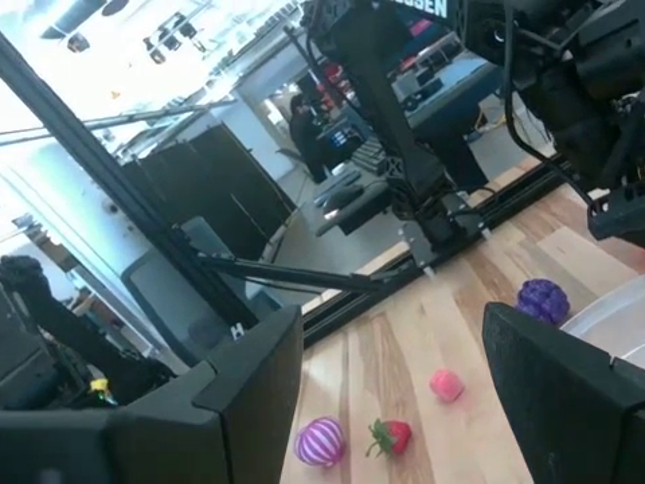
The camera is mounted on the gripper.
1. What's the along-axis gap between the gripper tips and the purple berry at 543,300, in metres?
Close to 0.288 metres.
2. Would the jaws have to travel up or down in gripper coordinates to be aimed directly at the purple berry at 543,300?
To aim directly at the purple berry at 543,300, the end effector must shift, in its own frame, down.
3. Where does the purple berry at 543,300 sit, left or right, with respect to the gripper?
For the purple berry at 543,300, it's right.
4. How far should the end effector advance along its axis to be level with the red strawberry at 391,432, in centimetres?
Estimated 24.4 centimetres.
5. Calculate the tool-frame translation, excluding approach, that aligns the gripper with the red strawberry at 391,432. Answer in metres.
Move the gripper 0.029 metres to the right and 0.271 metres down.
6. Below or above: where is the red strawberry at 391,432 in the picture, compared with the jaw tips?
The red strawberry at 391,432 appears below the jaw tips in the picture.
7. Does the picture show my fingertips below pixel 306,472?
No.
